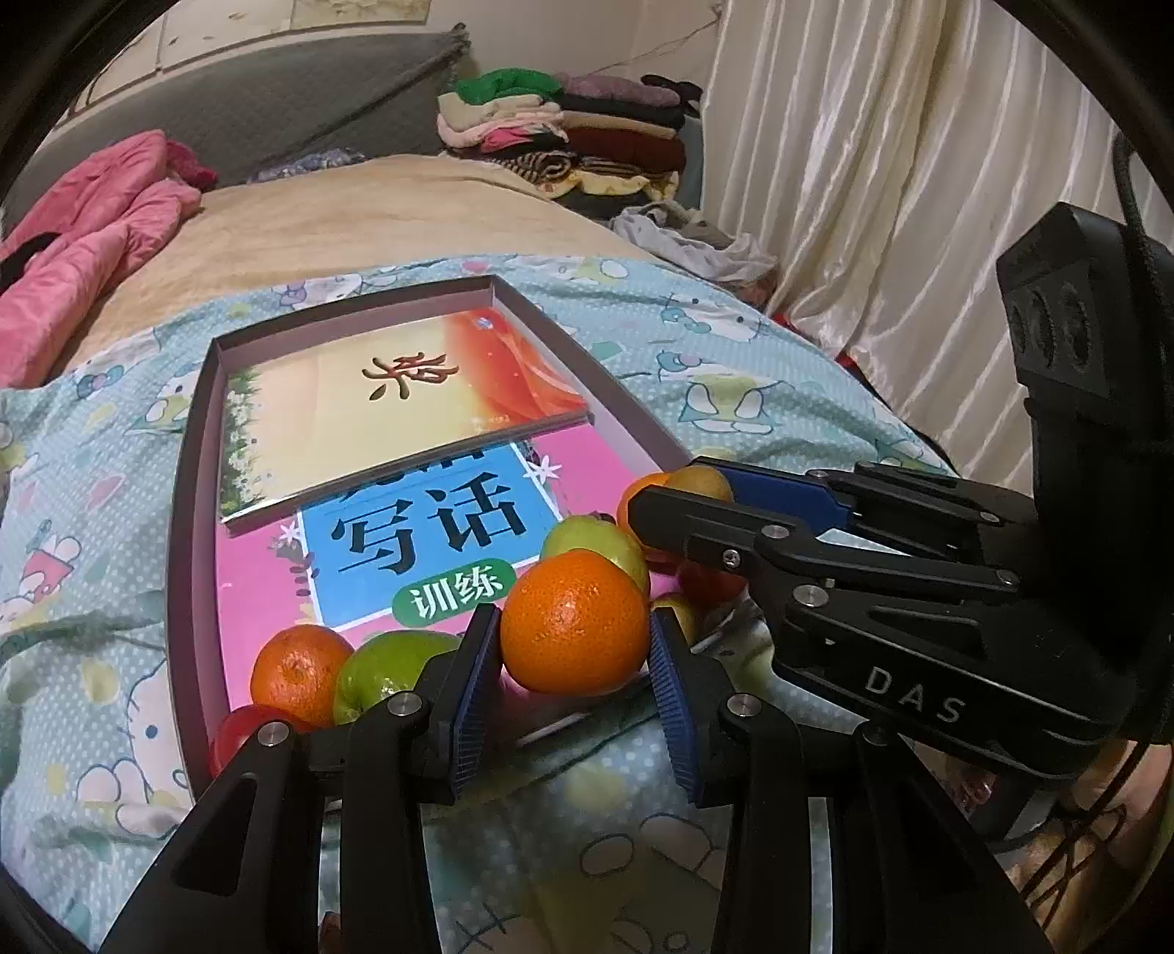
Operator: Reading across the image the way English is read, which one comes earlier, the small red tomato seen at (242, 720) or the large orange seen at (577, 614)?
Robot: the small red tomato
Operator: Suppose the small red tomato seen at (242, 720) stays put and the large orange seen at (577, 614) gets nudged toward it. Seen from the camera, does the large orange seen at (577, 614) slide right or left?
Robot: left
